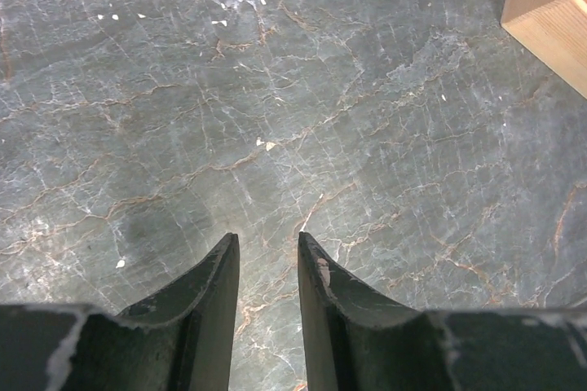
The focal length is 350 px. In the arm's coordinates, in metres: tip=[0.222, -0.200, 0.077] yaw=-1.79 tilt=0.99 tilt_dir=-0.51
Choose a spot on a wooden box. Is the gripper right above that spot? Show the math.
Wooden box: pixel (560, 28)
Where the gripper would land: (223, 232)
Gap right in the image ~ 0.287 m
Gap up in the image ~ 0.169 m
Image right, in the arm's axes = (cos(yaw), sin(yaw)) = (cos(-1.79), sin(-1.79)) = (-0.217, -0.976)
Image up, in the arm's axes = (-sin(yaw), cos(yaw)) = (0.976, -0.217)
Move = gap right * image right + gap up * image up = 0.287 * (-0.217, -0.976) + 0.169 * (0.976, -0.217) = (0.103, -0.317) m
Target = tip + move = (0.222, -0.200) + (0.103, -0.317) = (0.325, -0.517) m
Distance to move = sqrt(0.103**2 + (-0.317)**2) = 0.333 m
Lined up (within 0.02 m)? 0.333 >= 0.02, so no
